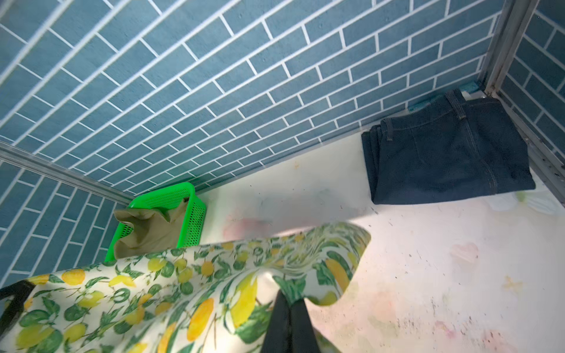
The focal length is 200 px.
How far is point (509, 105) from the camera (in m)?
0.464
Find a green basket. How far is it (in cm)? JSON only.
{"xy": [163, 199], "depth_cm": 74.7}
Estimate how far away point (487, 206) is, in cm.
37.8
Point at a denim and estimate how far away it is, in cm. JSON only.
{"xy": [450, 152], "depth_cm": 40.6}
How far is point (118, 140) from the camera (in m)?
0.577
